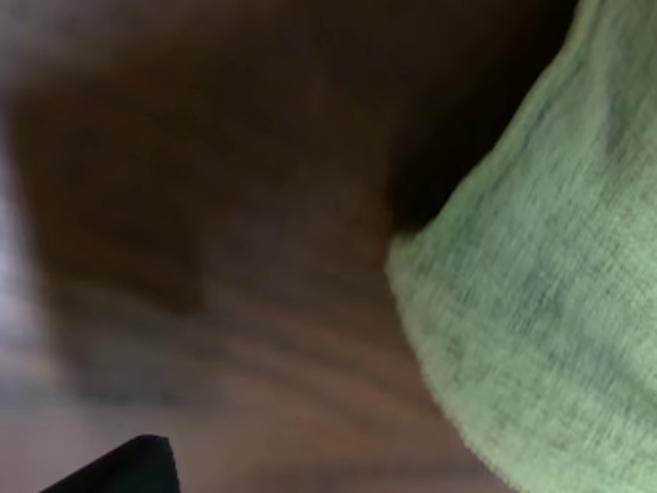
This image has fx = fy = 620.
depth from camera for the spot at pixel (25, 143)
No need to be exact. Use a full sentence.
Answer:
The distance from the camera to the spot at pixel (25, 143) comes out to 10 cm.
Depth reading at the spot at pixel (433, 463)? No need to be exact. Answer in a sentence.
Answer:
The distance from the camera to the spot at pixel (433, 463) is 15 cm.
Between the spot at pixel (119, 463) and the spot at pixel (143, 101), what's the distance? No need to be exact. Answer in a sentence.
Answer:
The spot at pixel (119, 463) and the spot at pixel (143, 101) sit about 5 cm from each other.
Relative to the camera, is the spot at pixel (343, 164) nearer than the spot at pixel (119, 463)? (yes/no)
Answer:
No
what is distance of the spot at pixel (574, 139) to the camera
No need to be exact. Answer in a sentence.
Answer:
The range from the camera to the spot at pixel (574, 139) is 12 cm.
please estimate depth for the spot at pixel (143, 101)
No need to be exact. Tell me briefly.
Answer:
The spot at pixel (143, 101) sits 10 cm from the camera.
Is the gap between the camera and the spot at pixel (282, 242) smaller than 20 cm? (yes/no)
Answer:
Yes
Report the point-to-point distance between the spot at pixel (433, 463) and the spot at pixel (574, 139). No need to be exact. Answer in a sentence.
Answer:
The distance separating the spot at pixel (433, 463) and the spot at pixel (574, 139) is roughly 9 cm.
